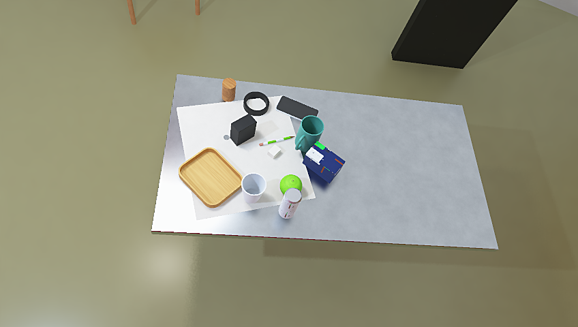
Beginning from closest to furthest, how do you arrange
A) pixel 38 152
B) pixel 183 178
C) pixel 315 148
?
pixel 183 178, pixel 315 148, pixel 38 152

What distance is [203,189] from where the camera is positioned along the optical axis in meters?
1.329

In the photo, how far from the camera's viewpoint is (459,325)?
1.887 metres

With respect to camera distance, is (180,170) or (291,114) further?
(291,114)

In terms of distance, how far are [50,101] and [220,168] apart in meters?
1.240

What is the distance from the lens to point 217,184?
1346mm

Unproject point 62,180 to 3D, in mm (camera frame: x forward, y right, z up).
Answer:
(1890, -1042, -77)

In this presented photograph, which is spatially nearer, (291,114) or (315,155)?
(315,155)

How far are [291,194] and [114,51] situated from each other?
160.7 centimetres

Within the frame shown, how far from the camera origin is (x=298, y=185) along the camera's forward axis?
52.29 inches

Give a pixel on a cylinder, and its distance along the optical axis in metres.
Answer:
(228,89), 1.449 metres

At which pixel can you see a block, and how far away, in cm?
(274,151), 142.0 cm

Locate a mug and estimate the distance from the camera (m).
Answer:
(311, 128), 1.468 m

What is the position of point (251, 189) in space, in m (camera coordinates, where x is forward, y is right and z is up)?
(1.357, -0.123, -0.087)

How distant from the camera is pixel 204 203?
1.304 m

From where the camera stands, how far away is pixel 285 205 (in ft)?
4.097

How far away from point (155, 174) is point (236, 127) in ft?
2.633

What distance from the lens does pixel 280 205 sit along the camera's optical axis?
130.5 cm

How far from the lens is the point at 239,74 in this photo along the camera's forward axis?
236.1 cm

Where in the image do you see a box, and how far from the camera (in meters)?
(323, 161), 1.377 meters

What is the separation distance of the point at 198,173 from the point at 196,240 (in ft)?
2.015
